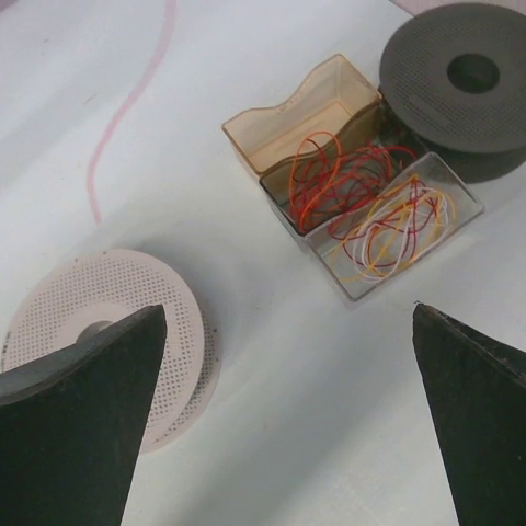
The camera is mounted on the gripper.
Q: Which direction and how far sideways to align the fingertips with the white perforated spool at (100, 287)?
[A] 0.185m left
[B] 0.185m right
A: A
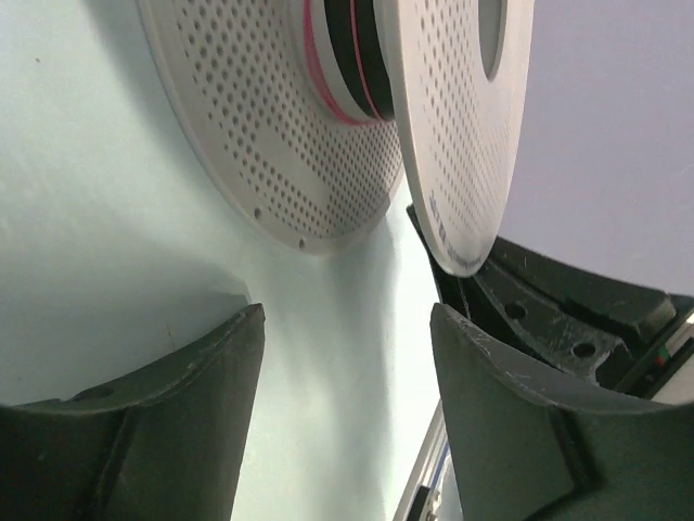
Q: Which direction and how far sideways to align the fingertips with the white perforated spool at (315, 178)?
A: 0.012m left
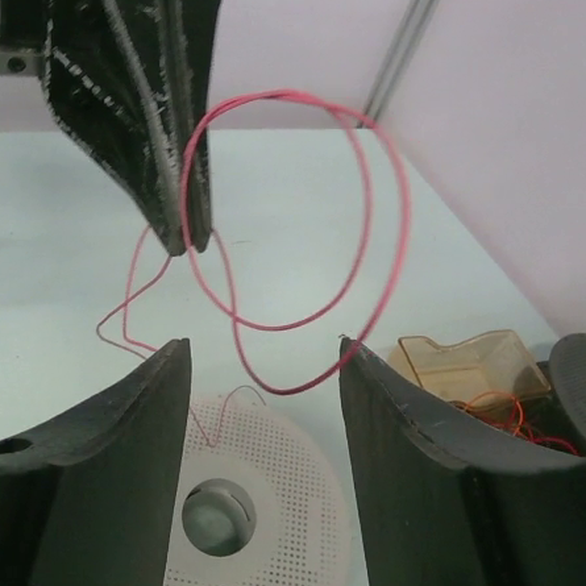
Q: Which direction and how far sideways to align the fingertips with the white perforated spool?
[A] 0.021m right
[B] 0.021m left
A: A
